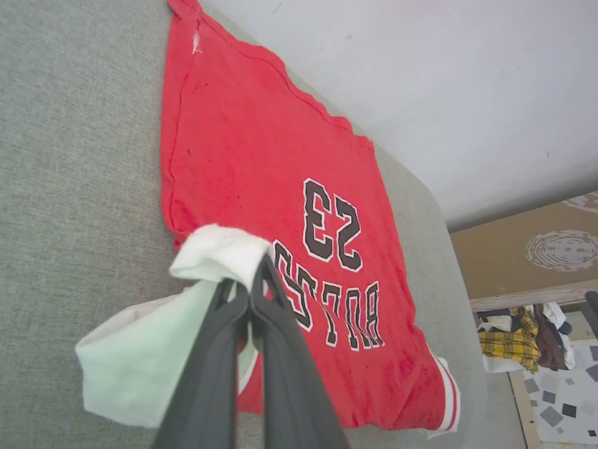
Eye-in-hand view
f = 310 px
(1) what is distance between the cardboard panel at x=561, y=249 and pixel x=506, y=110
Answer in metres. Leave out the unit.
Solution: 0.529
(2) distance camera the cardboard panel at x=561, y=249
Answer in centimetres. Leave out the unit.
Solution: 99.1
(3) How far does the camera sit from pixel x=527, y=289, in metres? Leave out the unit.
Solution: 1.014
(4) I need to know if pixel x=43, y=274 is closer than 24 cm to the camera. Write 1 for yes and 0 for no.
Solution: 1
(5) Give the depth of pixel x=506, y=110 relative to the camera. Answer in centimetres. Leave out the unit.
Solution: 72.4
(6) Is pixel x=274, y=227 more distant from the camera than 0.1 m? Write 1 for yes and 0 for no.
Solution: 1
